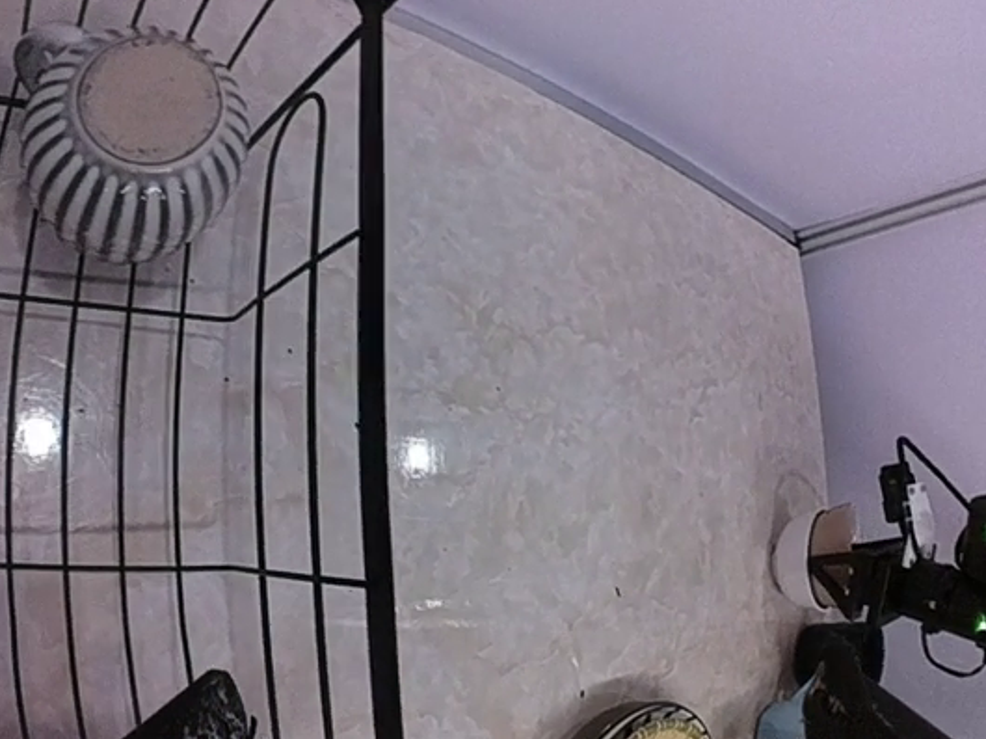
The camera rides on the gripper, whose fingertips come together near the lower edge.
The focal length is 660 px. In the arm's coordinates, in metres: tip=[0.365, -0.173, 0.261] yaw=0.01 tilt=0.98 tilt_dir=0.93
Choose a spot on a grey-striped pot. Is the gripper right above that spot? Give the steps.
Grey-striped pot: at (134, 129)
Spot straight below the gripper: (172, 599)
Gap right in the image ≈ -0.059 m
Gap up in the image ≈ 0.171 m
Image right, in the arm's axes = (cos(yaw), sin(yaw)) = (cos(0.01), sin(0.01)) = (1.000, 0.010)
Image up, in the arm's axes = (-sin(yaw), cos(yaw)) = (-0.010, 1.000)
Move = gap right * image right + gap up * image up = -0.059 * (1.000, 0.010) + 0.171 * (-0.010, 1.000) = (-0.061, 0.170) m
Goal = tip + move = (0.365, -0.173) + (-0.061, 0.170) = (0.304, -0.003) m
Distance to move = sqrt((-0.061)^2 + 0.170^2) = 0.181 m
Lined up (within 0.02 m)? 0.181 >= 0.02, so no
